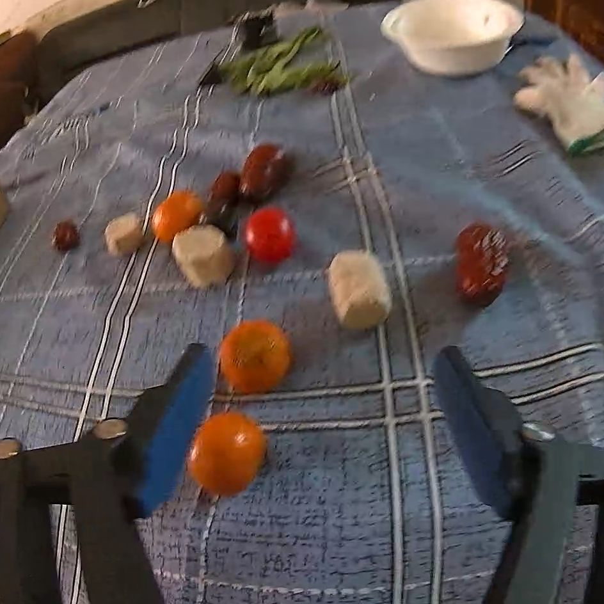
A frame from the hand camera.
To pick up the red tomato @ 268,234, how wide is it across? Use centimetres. Just about 2.9 centimetres.
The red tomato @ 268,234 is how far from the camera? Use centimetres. Roughly 21.4 centimetres.
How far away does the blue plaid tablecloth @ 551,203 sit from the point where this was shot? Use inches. Its depth is about 8.4 inches.
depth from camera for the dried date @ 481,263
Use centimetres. The depth is 17.8 centimetres.
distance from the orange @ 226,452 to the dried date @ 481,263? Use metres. About 0.140 metres.
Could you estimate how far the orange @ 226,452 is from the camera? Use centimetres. 12.6 centimetres or so.
